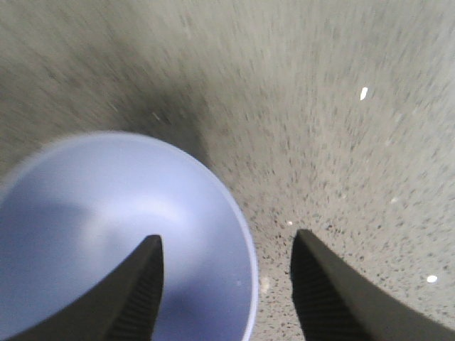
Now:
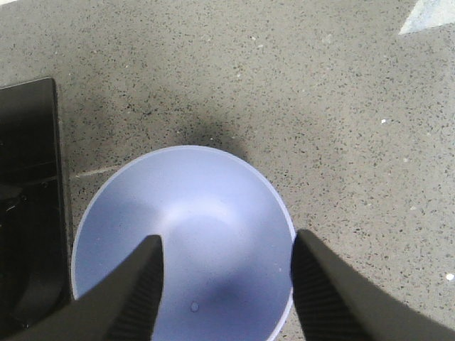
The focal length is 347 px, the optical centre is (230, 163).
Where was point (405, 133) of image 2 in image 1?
[389, 109]
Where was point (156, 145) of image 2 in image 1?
[86, 125]
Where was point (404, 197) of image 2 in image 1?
[384, 187]
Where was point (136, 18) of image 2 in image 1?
out of view
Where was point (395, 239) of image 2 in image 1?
[373, 236]
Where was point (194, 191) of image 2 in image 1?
[133, 186]
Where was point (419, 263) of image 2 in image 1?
[398, 264]
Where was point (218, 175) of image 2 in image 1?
[158, 172]
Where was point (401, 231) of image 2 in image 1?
[379, 227]
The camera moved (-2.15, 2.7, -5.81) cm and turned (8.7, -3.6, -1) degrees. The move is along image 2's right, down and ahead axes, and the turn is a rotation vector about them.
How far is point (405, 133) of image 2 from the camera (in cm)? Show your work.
Match in image 1: (389, 109)
Lens distortion: small
Corrected for the turn = (389, 109) rotated by (-8.7, 3.6, 1) degrees = (415, 164)
Disparity in y = 164 - 133 = 31 px
Pixels from centre = 164 - 163 = 1 px
Depth = (focal length × move down - pixels from centre × move ahead) / disparity = (347 × 2.7 - 1 × (-5.81)) / 31 = (936.9 - (-5.81)) / 31 = 942.71 / 31 = 30.4 cm
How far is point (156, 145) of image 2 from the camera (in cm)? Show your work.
Match in image 1: (86, 125)
Lens distortion: small
Corrected for the turn = (86, 125) rotated by (-8.7, 3.6, 1) degrees = (112, 176)
Disparity in x = 112 - 156 = -44 px
Pixels from centre = 112 - 230 = -118 px
Depth = (focal length × move right - pixels from centre × move ahead) / disparity = (347 × (-2.15) - (-118) × (-5.81)) / (-44) = (-746.05 - 685.58) / (-44) = -1431.63 / (-44) = 32.5 cm
